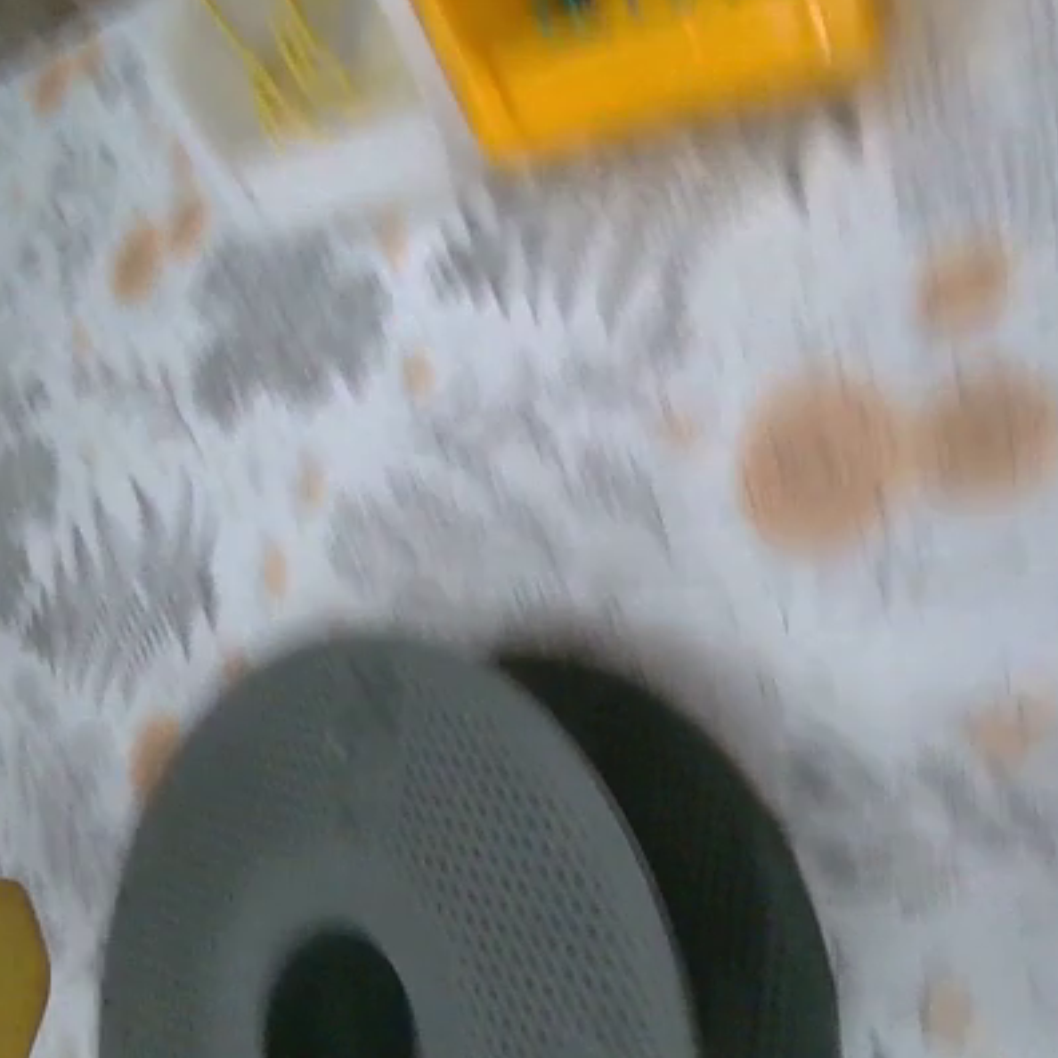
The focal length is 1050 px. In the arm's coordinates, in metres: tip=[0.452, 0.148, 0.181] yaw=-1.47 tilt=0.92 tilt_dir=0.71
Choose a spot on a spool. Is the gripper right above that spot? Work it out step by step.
Spool: pixel (463, 931)
Spot straight below the gripper: (1030, 851)
Gap right in the image ≈ -0.103 m
Gap up in the image ≈ -0.014 m
Image right, in the arm's axes = (cos(yaw), sin(yaw)) = (cos(-1.47), sin(-1.47)) = (0.101, -0.995)
Image up, in the arm's axes = (-sin(yaw), cos(yaw)) = (0.995, 0.101)
Move = gap right * image right + gap up * image up = -0.103 * (0.101, -0.995) + (-0.014) * (0.995, 0.101) = (-0.024, 0.101) m
Goal = tip + move = (0.452, 0.148) + (-0.024, 0.101) = (0.428, 0.249) m
Length of the move = sqrt((-0.024)^2 + 0.101^2) = 0.104 m
Lined up (within 0.02 m)? 0.104 >= 0.02, so no
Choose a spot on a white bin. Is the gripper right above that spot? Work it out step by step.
White bin: pixel (289, 49)
Spot straight below the gripper: (1030, 851)
Gap right in the image ≈ -0.208 m
Gap up in the image ≈ 0.283 m
Image right, in the arm's axes = (cos(yaw), sin(yaw)) = (cos(-1.47), sin(-1.47)) = (0.101, -0.995)
Image up, in the arm's axes = (-sin(yaw), cos(yaw)) = (0.995, 0.101)
Move = gap right * image right + gap up * image up = -0.208 * (0.101, -0.995) + 0.283 * (0.995, 0.101) = (0.261, 0.236) m
Goal = tip + move = (0.452, 0.148) + (0.261, 0.236) = (0.713, 0.384) m
Length of the move = sqrt(0.261^2 + 0.236^2) = 0.352 m
Lined up (within 0.02 m)? 0.352 >= 0.02, so no
